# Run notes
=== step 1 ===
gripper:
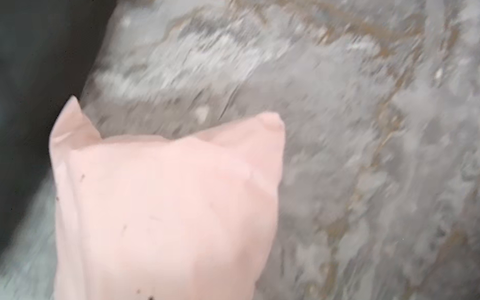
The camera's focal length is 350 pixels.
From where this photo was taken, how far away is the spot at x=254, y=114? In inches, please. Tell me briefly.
The spot at x=254, y=114 sits about 5.7 inches away.
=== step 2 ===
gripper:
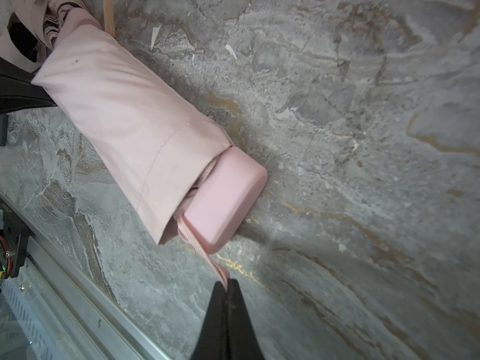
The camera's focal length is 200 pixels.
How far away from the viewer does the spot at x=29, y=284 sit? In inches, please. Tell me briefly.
Maybe 10.0 inches.
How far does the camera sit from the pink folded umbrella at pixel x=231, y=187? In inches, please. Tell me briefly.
Roughly 3.7 inches.
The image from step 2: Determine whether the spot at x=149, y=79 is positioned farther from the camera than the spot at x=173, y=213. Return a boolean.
True
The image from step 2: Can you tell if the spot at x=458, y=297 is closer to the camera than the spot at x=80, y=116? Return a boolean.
True
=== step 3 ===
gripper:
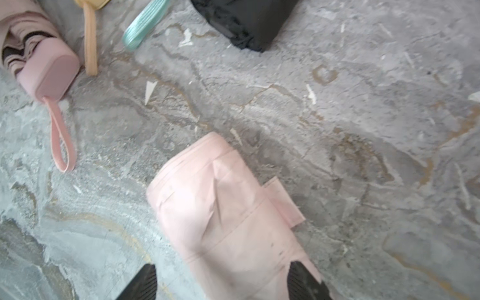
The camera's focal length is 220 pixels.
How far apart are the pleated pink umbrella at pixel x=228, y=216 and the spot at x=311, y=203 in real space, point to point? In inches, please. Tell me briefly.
The distance is about 2.3 inches.
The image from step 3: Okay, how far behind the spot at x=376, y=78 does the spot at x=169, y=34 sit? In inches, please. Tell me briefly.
Just about 1.5 inches.
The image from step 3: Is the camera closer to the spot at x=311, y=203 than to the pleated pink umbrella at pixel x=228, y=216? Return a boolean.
False
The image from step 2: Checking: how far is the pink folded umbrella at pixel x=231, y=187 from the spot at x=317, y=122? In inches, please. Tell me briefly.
Straight line: 2.2 inches.
